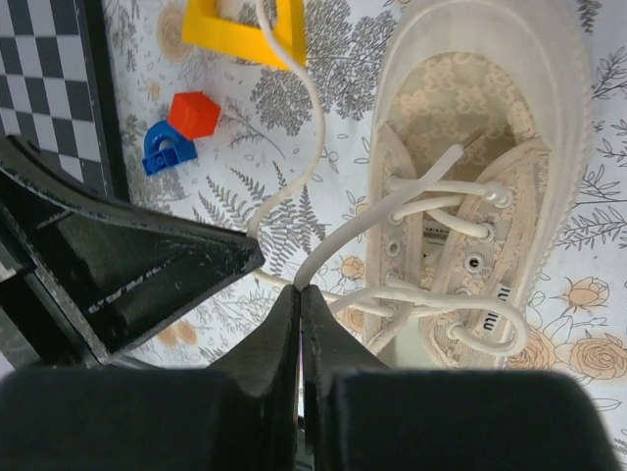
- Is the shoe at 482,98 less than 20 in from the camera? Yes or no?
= Yes.
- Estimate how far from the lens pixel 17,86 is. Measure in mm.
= 424
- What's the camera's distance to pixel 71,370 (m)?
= 0.033
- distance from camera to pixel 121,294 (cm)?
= 18.2
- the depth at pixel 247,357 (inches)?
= 3.2
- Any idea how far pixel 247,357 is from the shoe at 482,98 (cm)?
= 15.7
